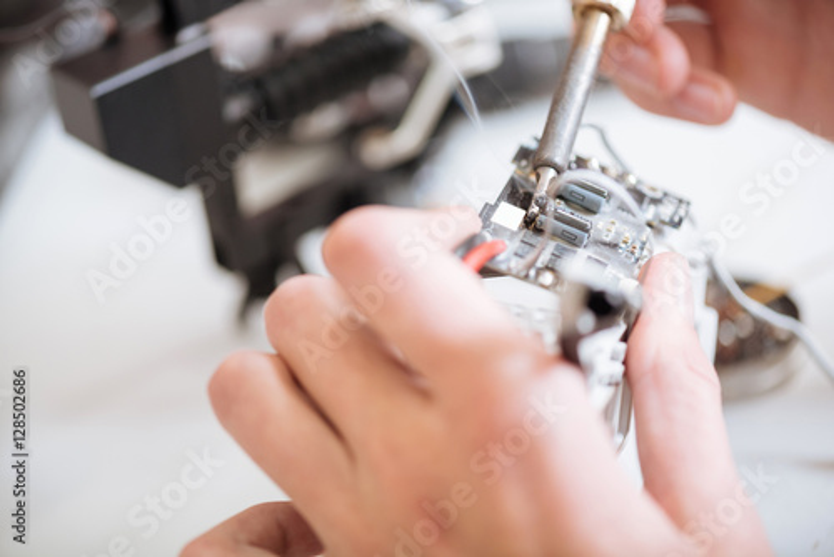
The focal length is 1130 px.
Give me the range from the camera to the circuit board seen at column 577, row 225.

10.3 inches

